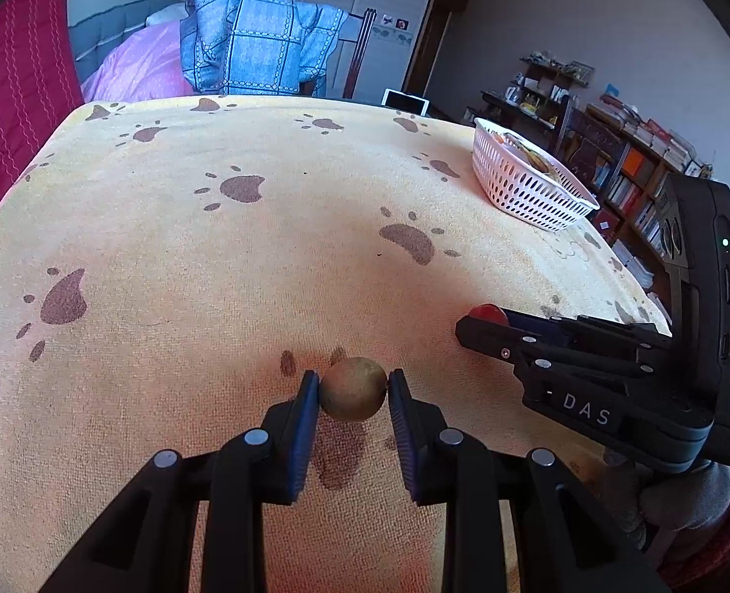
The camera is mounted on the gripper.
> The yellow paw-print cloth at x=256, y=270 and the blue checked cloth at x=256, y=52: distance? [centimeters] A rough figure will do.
62
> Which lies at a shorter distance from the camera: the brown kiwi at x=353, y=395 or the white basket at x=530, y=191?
brown kiwi
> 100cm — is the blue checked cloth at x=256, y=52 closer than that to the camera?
yep
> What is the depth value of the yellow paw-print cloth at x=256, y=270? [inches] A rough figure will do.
7
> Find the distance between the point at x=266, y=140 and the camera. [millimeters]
291
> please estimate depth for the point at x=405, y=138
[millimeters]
397
